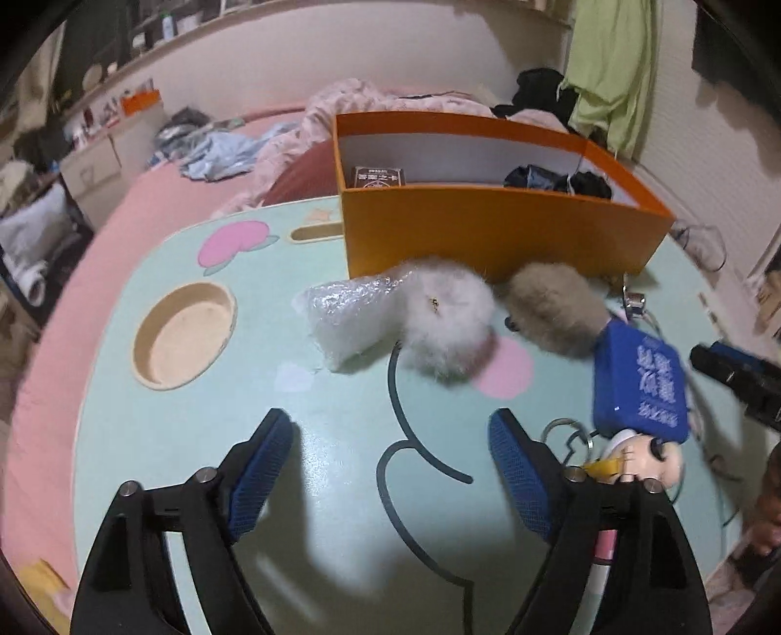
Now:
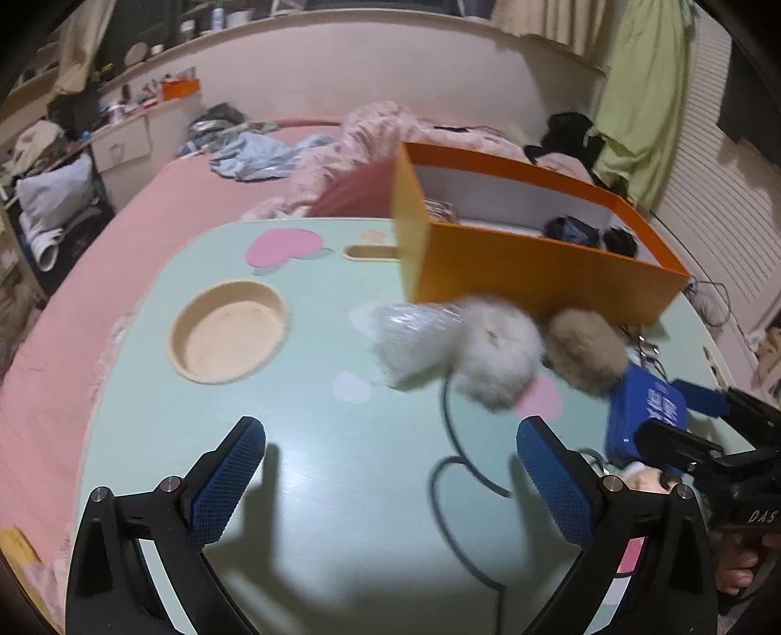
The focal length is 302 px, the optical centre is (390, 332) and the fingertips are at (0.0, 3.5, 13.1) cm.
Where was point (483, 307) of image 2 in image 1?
[423, 273]
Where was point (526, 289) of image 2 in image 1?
[486, 247]
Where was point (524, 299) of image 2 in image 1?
[482, 258]
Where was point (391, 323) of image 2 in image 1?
[318, 305]
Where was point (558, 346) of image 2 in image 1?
[521, 306]
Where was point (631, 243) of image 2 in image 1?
[603, 186]
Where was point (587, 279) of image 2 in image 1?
[555, 229]
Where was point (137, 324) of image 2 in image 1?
[106, 343]
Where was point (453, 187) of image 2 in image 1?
[401, 152]
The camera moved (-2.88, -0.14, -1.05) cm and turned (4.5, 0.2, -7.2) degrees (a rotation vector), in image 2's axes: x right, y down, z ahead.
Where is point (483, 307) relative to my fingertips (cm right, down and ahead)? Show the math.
Match in image 1: (423, 273)
Lens distortion: small
With the camera's turn undone = (423, 273) rotated by (-4.5, -0.2, 7.2) degrees = (427, 302)
Disparity in x = 427 - 483 = -56 px
Pixels from centre = 427 - 390 = 37 px
Depth = (focal length * move right - pixels from centre * move ahead) / disparity = (302 * (-2.88) - 37 * (-1.05)) / (-56) = (-869.76 - (-38.85)) / (-56) = -830.91 / (-56) = 14.8 cm
Right of the camera ~ 4.8 cm
Down from the camera ~ -1.3 cm
Offset = (right, down, depth) - fingertips = (4.8, -1.3, 14.8) - (0.0, 3.5, 13.1) = (4.8, -4.8, 1.7) cm
Is that point where the fingertips would close? no
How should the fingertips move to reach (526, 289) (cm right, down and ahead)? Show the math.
Match in image 1: (486, 247)
Lens distortion: too large to triangulate
Depth ~ 15.0 cm
Right of the camera ~ 7.4 cm
Down from the camera ~ -2.3 cm
Offset = (right, down, depth) - fingertips = (7.4, -2.3, 15.0) - (0.0, 3.5, 13.1) = (7.4, -5.8, 1.9) cm
Is that point where the fingertips would close? no
